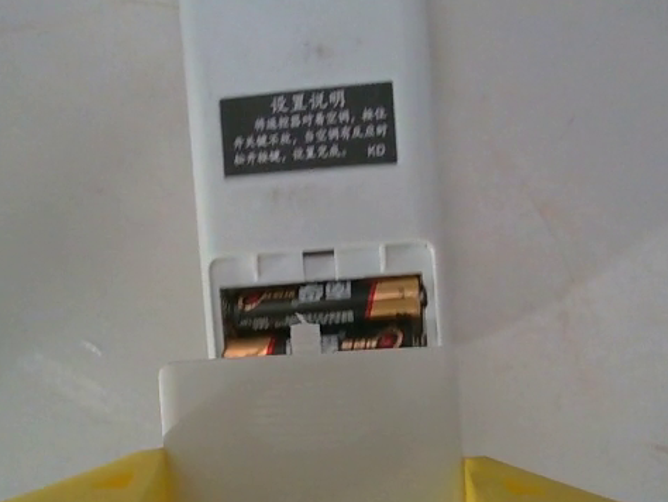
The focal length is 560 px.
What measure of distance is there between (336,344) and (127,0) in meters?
0.10

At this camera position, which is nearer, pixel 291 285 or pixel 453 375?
pixel 453 375

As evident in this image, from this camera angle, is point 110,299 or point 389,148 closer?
point 389,148

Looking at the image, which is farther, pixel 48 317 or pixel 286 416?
pixel 48 317

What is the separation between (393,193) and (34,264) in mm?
96

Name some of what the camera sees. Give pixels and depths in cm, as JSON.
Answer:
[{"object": "battery cover", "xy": [312, 447], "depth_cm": 8.9}, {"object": "remote control", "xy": [307, 62], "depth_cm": 11.9}]

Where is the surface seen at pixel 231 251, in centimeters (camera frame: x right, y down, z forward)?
(-2.2, 0.0, 12.0)

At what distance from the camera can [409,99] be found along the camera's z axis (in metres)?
0.12

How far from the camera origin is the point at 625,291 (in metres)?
0.13

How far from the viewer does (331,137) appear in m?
0.12

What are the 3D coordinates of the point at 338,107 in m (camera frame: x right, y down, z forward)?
(0.001, -0.030, 0.119)

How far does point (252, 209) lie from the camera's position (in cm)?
12.0

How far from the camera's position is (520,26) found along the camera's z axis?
135 mm

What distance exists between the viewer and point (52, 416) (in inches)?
5.58

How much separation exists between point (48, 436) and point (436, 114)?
0.13 metres

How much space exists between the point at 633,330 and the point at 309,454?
8.8 centimetres

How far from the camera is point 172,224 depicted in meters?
0.14

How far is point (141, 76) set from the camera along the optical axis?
0.460 feet
